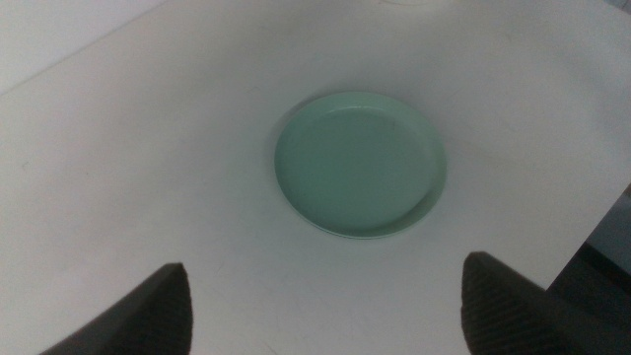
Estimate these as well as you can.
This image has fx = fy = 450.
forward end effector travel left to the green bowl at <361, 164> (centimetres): 37.0
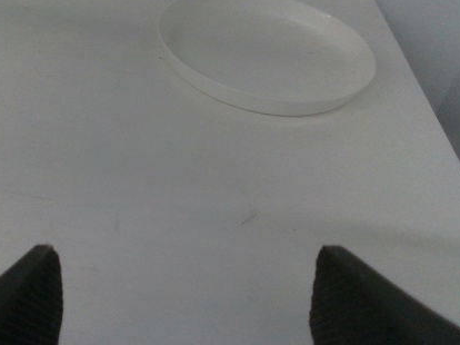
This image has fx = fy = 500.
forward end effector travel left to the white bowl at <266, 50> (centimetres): 34.9
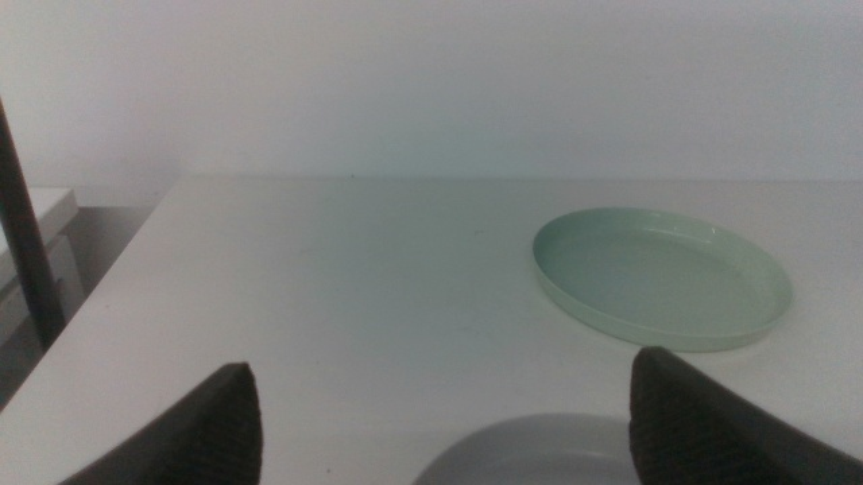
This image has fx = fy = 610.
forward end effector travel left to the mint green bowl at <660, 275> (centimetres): 33.3
